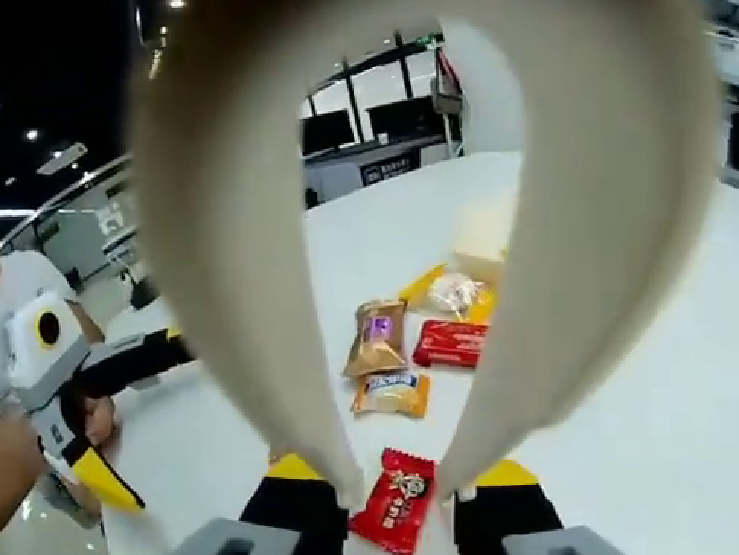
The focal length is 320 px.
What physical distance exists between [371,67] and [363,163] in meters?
2.290

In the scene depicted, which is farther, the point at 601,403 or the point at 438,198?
the point at 438,198

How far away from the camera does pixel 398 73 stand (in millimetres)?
3225

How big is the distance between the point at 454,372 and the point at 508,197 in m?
0.386

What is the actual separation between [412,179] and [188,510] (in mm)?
739

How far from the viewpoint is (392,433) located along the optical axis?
0.492 feet

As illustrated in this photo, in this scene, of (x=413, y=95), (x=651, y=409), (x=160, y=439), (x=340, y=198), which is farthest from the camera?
(x=413, y=95)

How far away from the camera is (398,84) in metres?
3.296

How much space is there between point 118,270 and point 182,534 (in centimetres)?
347.4

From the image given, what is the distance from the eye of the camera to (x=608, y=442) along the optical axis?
105 millimetres

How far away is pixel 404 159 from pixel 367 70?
86.03 inches

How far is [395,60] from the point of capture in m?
3.154

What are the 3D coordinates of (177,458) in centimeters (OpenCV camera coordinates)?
(-12.7, 11.1, 15.6)

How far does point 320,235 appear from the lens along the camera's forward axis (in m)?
0.485

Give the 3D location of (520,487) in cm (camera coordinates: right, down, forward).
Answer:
(4.1, 5.8, 6.8)

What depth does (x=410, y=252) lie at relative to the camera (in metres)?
0.348

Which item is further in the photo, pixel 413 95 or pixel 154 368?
pixel 413 95

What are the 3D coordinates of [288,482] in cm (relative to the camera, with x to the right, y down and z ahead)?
(-2.3, 5.6, 7.4)

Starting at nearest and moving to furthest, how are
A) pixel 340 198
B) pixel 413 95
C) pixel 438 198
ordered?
pixel 438 198 → pixel 340 198 → pixel 413 95

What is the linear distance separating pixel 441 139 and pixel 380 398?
2588 millimetres

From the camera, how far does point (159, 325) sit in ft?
1.141

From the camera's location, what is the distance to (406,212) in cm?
49.3

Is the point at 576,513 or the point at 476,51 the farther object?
the point at 476,51
